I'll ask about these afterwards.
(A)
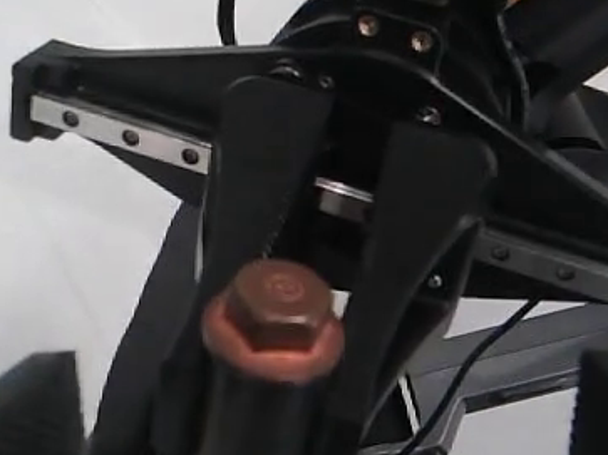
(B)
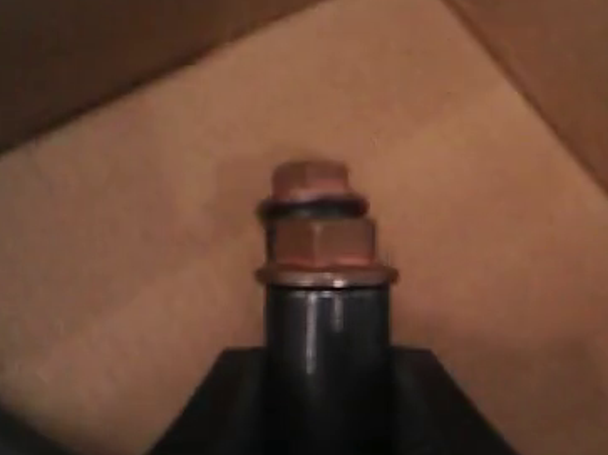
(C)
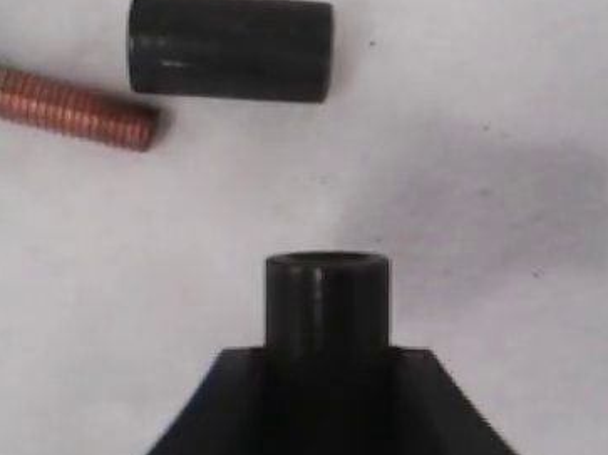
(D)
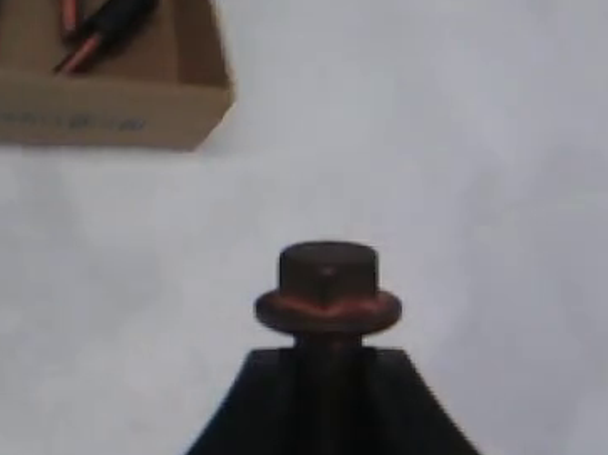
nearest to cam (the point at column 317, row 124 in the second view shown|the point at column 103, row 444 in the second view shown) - The point at column 103, row 444 in the second view shown
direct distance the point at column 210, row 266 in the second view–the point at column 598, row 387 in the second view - 7.2 cm
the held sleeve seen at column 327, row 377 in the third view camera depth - 10.7 cm
